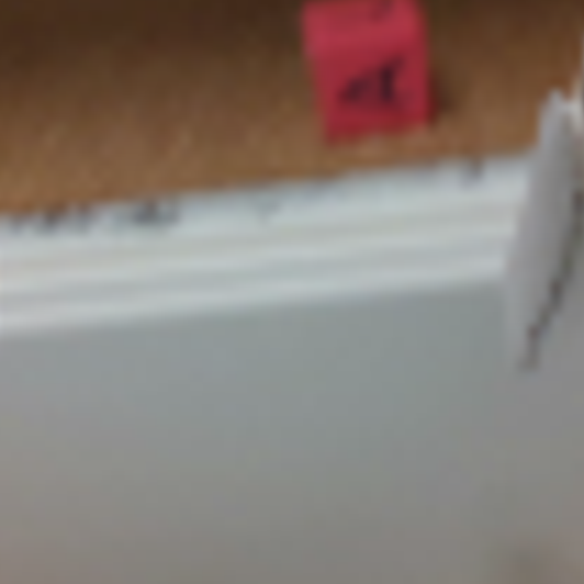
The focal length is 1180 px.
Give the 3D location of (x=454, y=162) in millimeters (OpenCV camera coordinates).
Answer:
(59, -47, 428)

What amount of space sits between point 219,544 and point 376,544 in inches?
1.99

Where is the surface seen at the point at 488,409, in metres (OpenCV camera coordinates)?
(0.057, 0.034, 0.344)

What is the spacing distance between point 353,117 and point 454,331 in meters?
0.151

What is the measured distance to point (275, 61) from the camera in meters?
0.516

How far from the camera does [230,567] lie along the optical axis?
0.386 metres

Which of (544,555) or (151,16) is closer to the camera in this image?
(544,555)

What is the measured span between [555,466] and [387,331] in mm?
76

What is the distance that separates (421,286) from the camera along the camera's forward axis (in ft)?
1.039

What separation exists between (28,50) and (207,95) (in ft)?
0.372

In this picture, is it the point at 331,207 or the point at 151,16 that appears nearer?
the point at 331,207

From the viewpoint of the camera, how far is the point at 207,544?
1.244ft

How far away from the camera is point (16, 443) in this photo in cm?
35.0

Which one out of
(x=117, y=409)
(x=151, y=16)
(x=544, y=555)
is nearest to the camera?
(x=117, y=409)

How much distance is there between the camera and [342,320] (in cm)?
32.3

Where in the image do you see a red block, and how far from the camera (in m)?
(365, 61), 0.442 m

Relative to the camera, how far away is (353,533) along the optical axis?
0.377 m

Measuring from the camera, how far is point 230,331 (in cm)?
32.6
